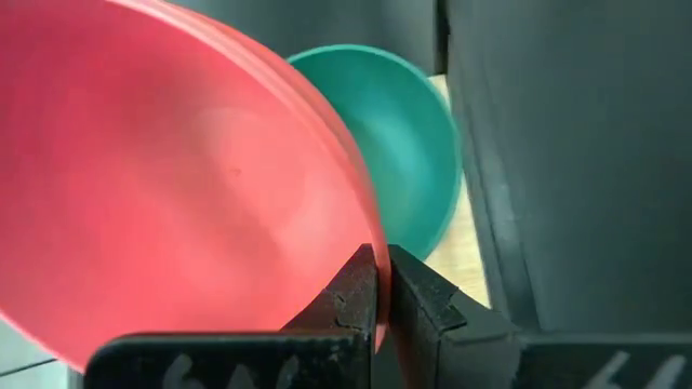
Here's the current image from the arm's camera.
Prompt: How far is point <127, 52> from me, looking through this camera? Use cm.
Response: 10.8

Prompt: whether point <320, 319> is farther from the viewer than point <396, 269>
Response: no

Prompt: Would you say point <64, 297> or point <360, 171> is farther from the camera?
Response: point <64, 297>

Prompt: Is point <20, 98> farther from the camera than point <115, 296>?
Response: no

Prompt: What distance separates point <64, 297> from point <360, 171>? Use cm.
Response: 12.6

